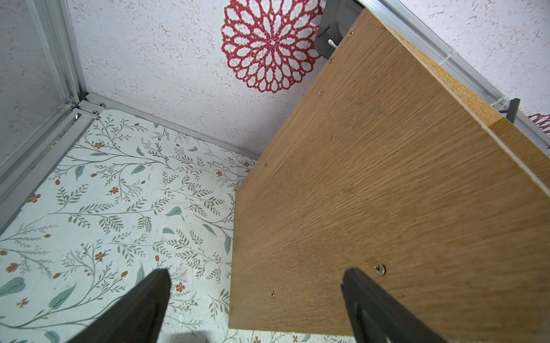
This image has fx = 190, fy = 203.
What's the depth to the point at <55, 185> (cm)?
The estimated depth of the point at <55, 185> from the camera is 33.0 cm.
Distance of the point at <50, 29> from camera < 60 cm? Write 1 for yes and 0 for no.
1
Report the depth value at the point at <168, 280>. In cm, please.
Looking through the camera, the point at <168, 280> is about 9.2 cm away.
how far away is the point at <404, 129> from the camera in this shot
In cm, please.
In camera coordinates, the point at <404, 129> has a depth of 13.8 cm.
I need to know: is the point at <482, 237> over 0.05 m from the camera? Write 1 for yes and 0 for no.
1
